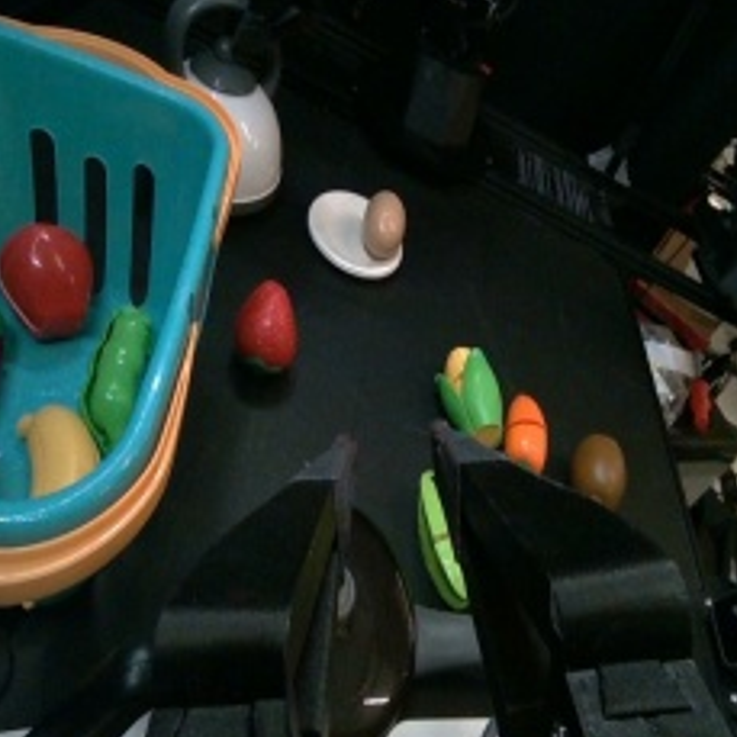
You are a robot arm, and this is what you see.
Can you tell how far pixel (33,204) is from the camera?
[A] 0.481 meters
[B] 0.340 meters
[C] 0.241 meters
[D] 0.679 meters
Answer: [B] 0.340 meters
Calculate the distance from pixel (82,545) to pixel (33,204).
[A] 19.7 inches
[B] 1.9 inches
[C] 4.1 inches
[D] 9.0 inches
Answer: [D] 9.0 inches
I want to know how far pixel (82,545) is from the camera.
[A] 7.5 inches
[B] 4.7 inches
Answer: [A] 7.5 inches
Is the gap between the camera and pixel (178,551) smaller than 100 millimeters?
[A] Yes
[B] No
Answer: [B] No
